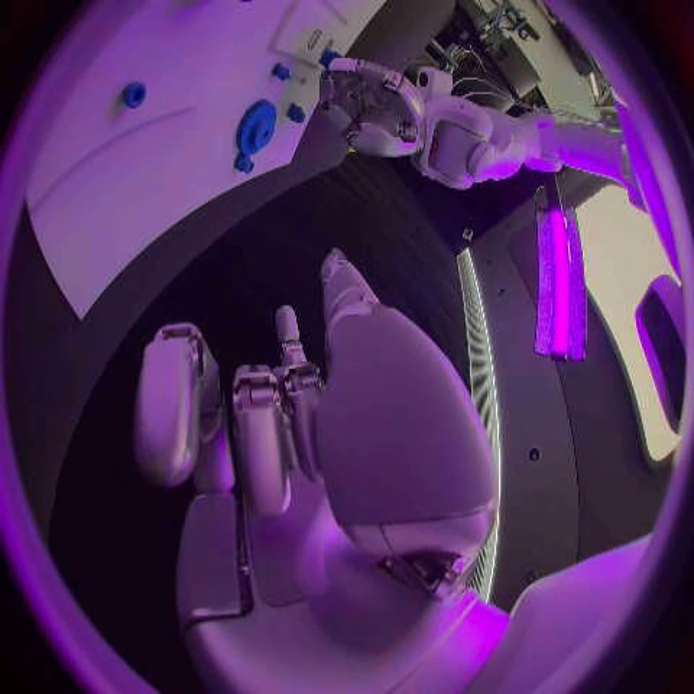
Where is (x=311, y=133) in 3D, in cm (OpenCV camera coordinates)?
(-6.2, -35.1, 30.5)

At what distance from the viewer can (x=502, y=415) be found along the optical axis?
110.0cm

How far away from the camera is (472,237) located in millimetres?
2076

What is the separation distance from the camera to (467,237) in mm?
2086

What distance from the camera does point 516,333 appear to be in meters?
1.232

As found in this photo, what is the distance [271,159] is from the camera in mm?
257

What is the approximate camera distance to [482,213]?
189.2cm

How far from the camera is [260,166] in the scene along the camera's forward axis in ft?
0.818

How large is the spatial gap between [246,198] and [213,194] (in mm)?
112

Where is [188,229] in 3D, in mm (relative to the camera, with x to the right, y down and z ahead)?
(-207, -128, 197)

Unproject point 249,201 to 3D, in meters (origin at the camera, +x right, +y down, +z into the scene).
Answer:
(-0.174, -0.221, 0.305)

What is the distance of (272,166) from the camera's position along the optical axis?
0.914 ft

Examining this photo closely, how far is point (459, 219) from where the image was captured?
6.474ft
